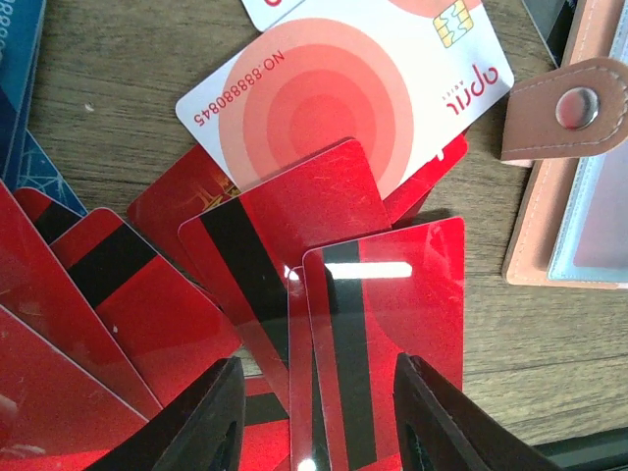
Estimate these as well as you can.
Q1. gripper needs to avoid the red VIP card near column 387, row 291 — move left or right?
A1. left

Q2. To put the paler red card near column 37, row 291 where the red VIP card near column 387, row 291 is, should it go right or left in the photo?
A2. right

